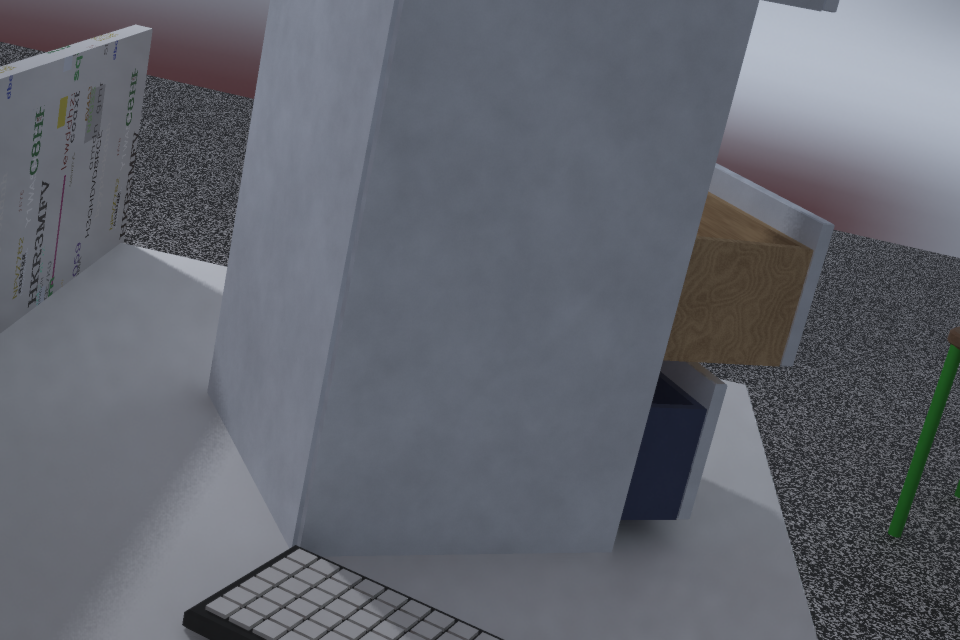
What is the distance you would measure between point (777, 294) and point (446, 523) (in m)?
0.33

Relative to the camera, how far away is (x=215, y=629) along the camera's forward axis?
0.91m

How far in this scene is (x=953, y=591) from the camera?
2.78 metres

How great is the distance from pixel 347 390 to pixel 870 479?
248.2 centimetres

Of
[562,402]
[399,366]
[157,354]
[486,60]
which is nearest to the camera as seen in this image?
[486,60]

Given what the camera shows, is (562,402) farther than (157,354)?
No

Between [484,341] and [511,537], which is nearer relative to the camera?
[484,341]

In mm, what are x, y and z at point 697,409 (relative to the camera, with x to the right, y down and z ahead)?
(181, 74, 1172)

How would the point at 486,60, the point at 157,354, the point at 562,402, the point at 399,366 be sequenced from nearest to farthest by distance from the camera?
the point at 486,60 → the point at 399,366 → the point at 562,402 → the point at 157,354

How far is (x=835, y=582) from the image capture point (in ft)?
8.87

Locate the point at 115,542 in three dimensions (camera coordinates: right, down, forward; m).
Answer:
(-0.261, 0.159, 1.009)

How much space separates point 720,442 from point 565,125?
55.6cm

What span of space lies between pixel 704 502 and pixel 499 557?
267 mm

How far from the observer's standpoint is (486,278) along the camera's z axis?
1018 mm

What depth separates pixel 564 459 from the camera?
1106 mm

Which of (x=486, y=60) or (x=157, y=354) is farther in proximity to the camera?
(x=157, y=354)

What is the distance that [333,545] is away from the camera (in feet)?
3.45

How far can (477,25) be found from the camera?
3.095 feet

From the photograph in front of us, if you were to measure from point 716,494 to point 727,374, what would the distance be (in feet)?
8.16

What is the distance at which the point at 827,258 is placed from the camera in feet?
17.55

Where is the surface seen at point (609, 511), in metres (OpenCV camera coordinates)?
(0.105, 0.155, 1.143)

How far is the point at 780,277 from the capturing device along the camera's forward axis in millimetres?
1154

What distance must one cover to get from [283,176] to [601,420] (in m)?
0.32
